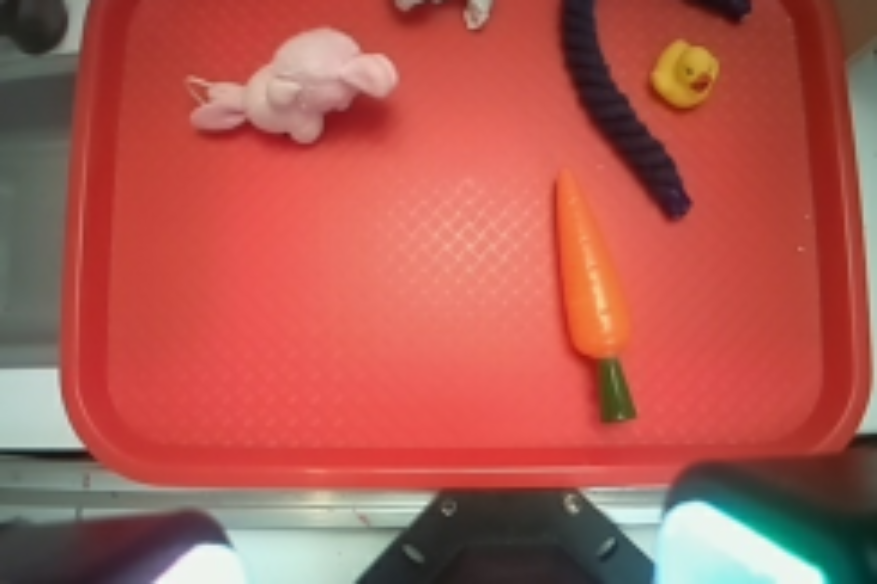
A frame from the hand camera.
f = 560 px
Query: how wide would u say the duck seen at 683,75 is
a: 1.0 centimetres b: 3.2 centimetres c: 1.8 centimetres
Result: b
